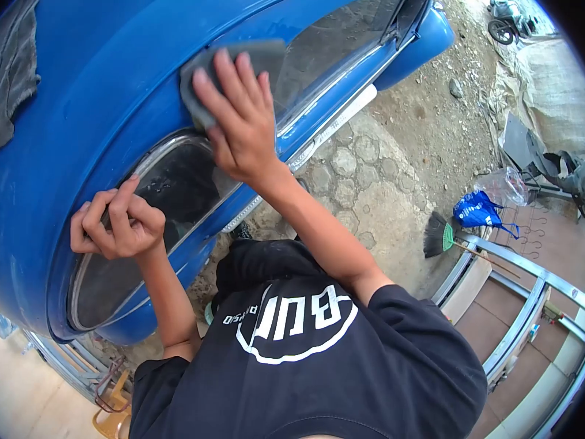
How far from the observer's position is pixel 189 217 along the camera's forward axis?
42.4 cm

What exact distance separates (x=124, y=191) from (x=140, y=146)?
4.3 centimetres

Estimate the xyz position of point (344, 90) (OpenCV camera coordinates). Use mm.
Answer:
(151, -358, 541)

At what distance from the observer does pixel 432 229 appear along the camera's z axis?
1567 mm

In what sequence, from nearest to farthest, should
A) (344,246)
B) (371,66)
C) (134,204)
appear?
(134,204) < (344,246) < (371,66)

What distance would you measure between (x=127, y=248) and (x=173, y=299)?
0.478 ft

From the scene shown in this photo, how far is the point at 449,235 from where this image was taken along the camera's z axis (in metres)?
1.497

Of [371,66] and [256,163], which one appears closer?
[256,163]

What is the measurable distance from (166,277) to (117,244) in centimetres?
11.4

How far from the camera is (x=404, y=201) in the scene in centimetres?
153.3

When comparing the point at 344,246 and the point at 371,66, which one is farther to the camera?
the point at 371,66

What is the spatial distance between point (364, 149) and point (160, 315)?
1.457 metres

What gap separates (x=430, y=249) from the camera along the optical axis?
1.579 m

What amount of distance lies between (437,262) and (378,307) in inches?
69.59

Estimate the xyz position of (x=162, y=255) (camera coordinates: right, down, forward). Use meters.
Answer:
(-0.168, 0.046, 0.252)

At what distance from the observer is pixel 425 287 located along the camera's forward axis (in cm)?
161.9

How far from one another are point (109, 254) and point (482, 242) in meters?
2.109

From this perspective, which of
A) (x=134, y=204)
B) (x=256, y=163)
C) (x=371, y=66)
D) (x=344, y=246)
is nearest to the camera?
(x=134, y=204)

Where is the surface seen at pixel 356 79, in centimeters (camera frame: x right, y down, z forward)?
(19.3, -40.8, 54.5)

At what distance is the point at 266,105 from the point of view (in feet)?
0.738

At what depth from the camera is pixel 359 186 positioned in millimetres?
1453

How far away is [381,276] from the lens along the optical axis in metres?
0.322
